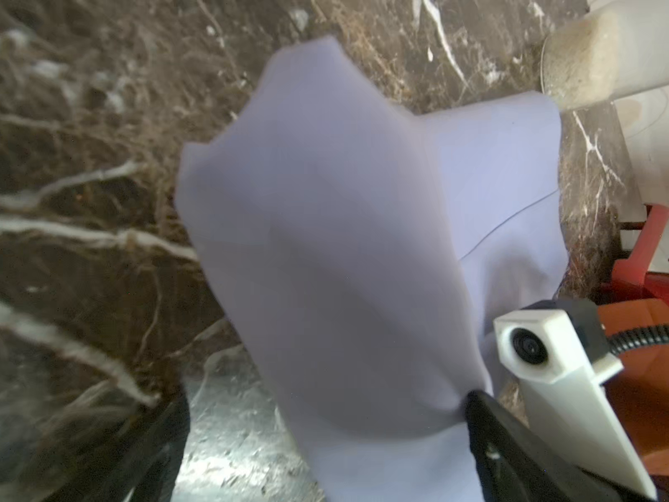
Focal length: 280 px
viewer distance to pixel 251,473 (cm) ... 11.5
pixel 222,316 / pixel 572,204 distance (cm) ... 35.8
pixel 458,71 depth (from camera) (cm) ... 17.6
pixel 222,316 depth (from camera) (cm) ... 10.4
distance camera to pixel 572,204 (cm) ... 30.1
